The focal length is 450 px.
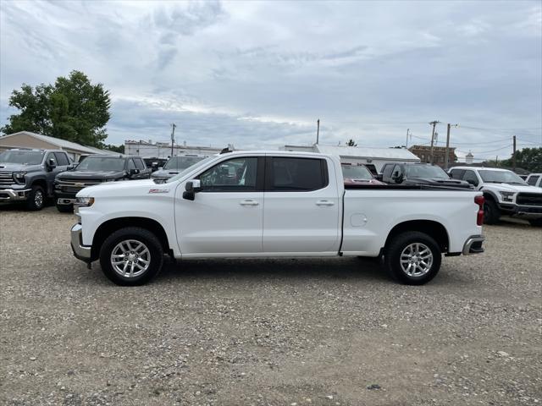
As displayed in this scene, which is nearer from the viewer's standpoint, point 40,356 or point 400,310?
point 40,356

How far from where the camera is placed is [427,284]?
627 cm

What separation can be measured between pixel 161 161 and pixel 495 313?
2570 centimetres

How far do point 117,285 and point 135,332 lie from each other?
5.18 ft

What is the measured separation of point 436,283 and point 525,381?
9.35ft

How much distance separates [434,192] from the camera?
6.15 m

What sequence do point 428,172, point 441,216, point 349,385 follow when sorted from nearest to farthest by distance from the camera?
point 349,385 → point 441,216 → point 428,172

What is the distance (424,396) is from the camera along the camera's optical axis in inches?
130

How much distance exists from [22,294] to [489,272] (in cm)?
677

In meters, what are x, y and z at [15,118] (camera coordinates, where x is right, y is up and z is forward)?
(-31.65, 10.45, 55.34)

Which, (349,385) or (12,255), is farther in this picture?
(12,255)

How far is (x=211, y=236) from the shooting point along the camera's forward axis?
573 cm

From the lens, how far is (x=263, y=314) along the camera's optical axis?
4.88m

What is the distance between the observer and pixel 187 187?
5.55 m

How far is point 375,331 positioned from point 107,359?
2546 mm

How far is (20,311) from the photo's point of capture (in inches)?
187

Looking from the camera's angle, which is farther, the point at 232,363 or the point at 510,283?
the point at 510,283

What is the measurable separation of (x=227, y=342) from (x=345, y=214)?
2.57 meters

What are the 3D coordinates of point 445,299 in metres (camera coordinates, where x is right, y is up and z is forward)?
(2.21, -1.22, 5.66)

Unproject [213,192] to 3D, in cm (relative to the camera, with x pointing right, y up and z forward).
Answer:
(-74, 14, 577)

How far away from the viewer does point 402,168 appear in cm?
1482

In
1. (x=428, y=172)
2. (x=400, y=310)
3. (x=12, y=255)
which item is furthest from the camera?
(x=428, y=172)

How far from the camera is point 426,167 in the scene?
1476 cm
